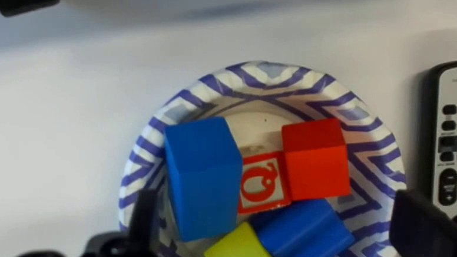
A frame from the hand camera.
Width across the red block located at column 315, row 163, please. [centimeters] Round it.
about 3 cm
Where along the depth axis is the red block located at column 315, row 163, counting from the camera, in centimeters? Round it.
about 23 cm
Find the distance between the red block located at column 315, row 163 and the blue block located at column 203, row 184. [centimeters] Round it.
about 7 cm
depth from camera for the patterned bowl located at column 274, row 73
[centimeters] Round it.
about 23 cm
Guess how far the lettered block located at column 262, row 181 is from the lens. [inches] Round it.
about 9 in
